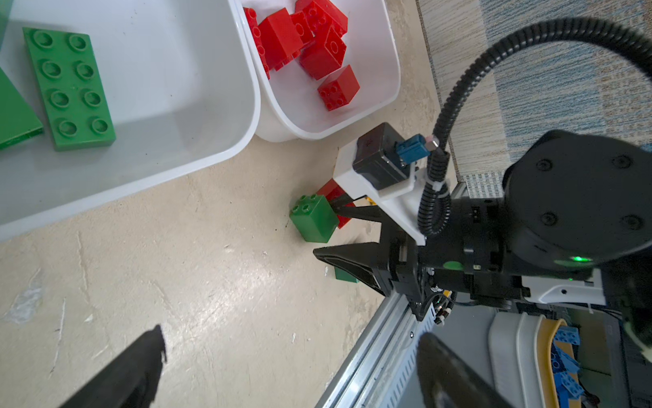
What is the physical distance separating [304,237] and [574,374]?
0.838 m

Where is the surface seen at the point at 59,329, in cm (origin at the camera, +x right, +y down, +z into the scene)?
(-16.7, 7.4, 15.1)

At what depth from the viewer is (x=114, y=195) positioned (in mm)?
124

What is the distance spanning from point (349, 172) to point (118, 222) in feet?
0.553

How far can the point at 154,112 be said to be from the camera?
0.195 meters

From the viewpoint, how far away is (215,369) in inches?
8.97

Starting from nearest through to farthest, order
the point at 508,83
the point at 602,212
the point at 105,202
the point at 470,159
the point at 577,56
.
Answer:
the point at 105,202
the point at 602,212
the point at 577,56
the point at 508,83
the point at 470,159

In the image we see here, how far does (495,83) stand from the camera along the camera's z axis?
633 millimetres

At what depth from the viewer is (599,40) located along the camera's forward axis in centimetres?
12.9

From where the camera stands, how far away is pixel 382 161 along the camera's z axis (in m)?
0.179

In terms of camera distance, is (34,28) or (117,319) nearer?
(34,28)

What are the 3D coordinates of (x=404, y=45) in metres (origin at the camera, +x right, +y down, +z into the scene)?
(0.153, -0.297, 0.556)

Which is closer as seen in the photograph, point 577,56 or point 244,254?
point 244,254

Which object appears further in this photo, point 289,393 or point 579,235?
point 289,393

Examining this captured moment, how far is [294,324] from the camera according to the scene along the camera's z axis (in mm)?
298

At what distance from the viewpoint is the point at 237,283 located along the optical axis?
24.8cm

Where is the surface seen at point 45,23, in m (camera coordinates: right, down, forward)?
(-0.181, -0.109, 0.147)

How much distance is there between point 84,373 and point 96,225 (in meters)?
0.090

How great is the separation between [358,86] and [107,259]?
32.4cm

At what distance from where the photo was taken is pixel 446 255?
0.237m

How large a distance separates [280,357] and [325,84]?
0.299 meters

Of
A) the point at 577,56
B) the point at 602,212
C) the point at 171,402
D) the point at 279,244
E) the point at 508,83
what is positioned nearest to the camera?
the point at 602,212

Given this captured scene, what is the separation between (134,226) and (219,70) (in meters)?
0.131
